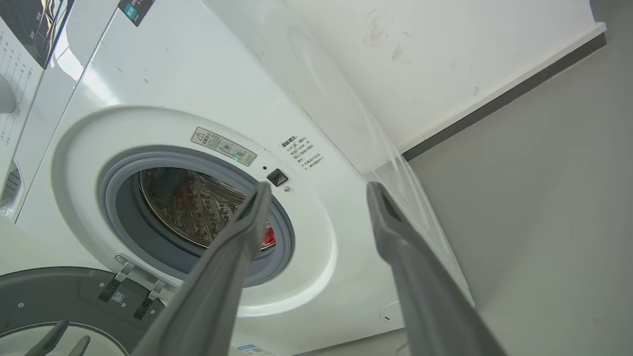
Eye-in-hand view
How far away does the spot at <491, 311> sit from the point where this was shot?
(A) 465 mm (B) 329 mm
Answer: (A) 465 mm
Tell me the distance from the viewpoint to the spot at <382, 324>.
(A) 524 mm (B) 272 mm
Answer: (A) 524 mm
how far away is the spot at <499, 333> from the camera in this shot
(A) 433 mm (B) 261 mm (C) 95 mm (D) 158 mm
Answer: (A) 433 mm
How far is the spot at <109, 27> from me, looking through this camera?
(A) 472 mm (B) 235 mm (C) 58 mm (D) 117 mm
Answer: (B) 235 mm
